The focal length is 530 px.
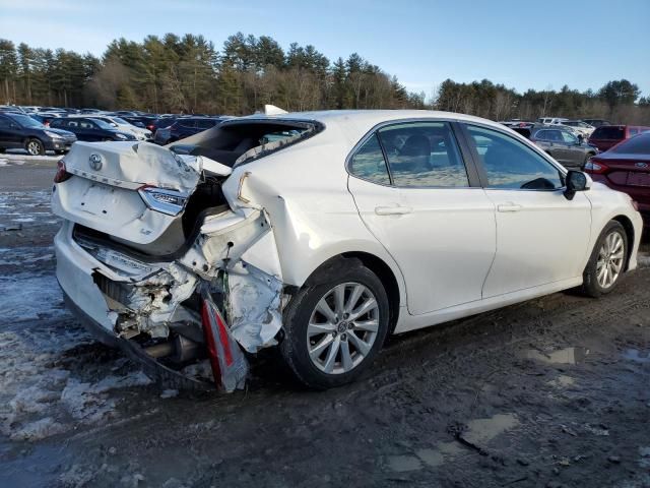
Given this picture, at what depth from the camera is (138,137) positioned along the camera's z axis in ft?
84.7

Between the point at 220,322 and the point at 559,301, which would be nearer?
the point at 220,322

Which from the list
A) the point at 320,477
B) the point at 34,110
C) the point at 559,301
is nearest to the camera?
the point at 320,477

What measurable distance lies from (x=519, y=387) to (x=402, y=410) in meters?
0.86

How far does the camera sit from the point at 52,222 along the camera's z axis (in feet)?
25.7

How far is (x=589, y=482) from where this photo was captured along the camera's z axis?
253cm

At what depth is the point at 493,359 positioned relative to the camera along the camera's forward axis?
382 centimetres

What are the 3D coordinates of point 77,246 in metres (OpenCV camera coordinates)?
(-1.52, 0.02, 3.26)

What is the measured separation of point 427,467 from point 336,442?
48 centimetres

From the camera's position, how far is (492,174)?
410 centimetres

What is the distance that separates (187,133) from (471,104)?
50.3 m

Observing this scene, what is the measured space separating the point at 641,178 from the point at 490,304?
181 inches

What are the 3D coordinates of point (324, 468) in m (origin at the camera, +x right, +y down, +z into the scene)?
(0.00, 1.09, 2.59)

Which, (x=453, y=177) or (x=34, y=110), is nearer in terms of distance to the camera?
(x=453, y=177)

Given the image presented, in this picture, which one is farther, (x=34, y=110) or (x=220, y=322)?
(x=34, y=110)

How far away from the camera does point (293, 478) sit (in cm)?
252

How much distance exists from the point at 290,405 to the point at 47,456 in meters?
1.28

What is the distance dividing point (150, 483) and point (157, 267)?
1.07 metres

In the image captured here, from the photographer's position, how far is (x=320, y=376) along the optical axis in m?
3.20

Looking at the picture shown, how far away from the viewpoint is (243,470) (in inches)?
101

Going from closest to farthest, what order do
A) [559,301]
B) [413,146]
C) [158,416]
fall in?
1. [158,416]
2. [413,146]
3. [559,301]

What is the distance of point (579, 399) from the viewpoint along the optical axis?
3.30 meters

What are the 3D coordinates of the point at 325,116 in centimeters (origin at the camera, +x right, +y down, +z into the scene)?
(0, -88, 365)
